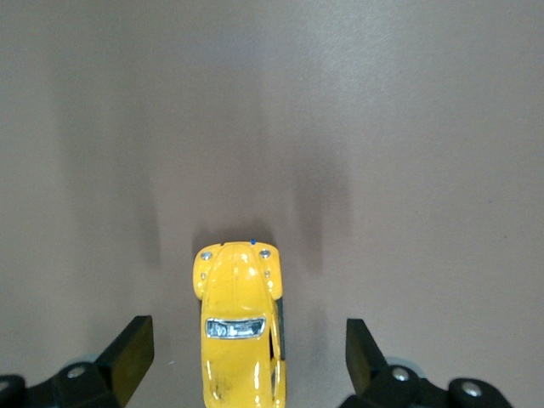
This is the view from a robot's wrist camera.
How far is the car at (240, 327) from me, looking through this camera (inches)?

6.5 inches.

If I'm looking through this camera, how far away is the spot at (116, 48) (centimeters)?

18.2 centimeters.

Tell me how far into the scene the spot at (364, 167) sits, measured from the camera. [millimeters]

185 millimeters.

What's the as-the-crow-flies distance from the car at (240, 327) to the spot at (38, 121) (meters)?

0.163 meters.

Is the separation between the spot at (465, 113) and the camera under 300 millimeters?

Yes.

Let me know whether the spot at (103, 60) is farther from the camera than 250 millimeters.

No.

